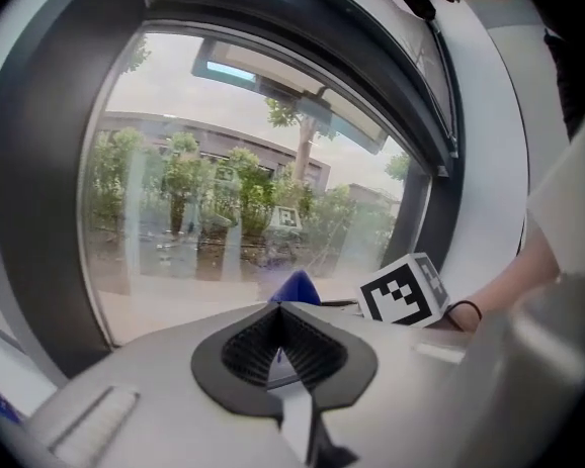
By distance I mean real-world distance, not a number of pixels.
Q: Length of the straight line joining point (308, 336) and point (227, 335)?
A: 4.3 cm.
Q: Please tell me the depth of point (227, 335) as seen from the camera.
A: 6.2 cm.
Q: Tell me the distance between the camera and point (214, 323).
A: 7.1 cm.
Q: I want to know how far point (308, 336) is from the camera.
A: 7.5 cm.
